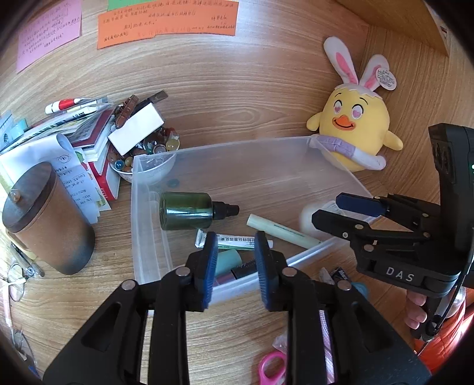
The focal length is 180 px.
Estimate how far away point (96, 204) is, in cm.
20.1
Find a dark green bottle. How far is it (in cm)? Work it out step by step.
Position in the image: (181, 210)
Edge pixels: (199, 192), (199, 228)
Span in pixels = 228 - 192 = 36 px
True span ≈ 3.9 cm
Depth = focal length · true span / span in pixels = 180 · 3.9 / 36 = 19.5 cm
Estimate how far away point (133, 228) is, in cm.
12.1
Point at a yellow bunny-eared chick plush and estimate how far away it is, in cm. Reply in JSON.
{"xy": [352, 123], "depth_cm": 25.8}
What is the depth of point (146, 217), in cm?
16.9
